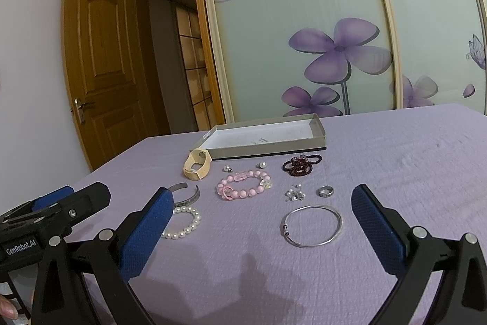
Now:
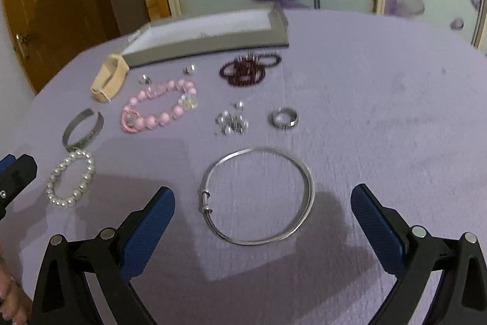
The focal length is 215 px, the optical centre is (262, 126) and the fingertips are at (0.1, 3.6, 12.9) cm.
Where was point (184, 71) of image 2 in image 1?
[257, 166]
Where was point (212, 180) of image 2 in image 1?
[288, 220]
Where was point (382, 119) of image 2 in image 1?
[384, 185]
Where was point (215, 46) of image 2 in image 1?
[275, 149]
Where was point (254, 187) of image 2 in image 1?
[311, 222]
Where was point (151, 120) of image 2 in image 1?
[243, 192]
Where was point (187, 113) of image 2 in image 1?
[266, 190]
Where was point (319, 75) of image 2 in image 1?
[346, 165]
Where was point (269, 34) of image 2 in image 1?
[312, 141]
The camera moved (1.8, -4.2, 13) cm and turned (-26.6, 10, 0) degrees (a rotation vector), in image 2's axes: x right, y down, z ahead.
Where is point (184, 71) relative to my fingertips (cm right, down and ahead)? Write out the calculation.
Match in image 1: (257, 166)
Lens distortion: too large to triangulate
Estimated depth: about 25.1 cm
Right of the camera: about -9.8 cm
Down from the camera: about -6.8 cm
From the fingertips = (right, down, depth) - fingertips = (-9.8, -6.8, 25.1) - (0.1, 3.6, 12.9) = (-9.9, -10.4, 12.2) cm
If I closed now, would that point be between the fingertips? no
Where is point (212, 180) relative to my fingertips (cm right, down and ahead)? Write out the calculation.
Match in image 1: (288, 220)
Lens distortion: too large to triangulate
Estimated depth: about 13.9 cm
Right of the camera: about -3.4 cm
Down from the camera: about 3.6 cm
From the fingertips = (right, down, depth) - fingertips = (-3.4, 3.6, 13.9) - (0.1, 3.6, 12.9) = (-3.5, 0.0, 1.0) cm
If I closed now, would that point be between the fingertips? maybe
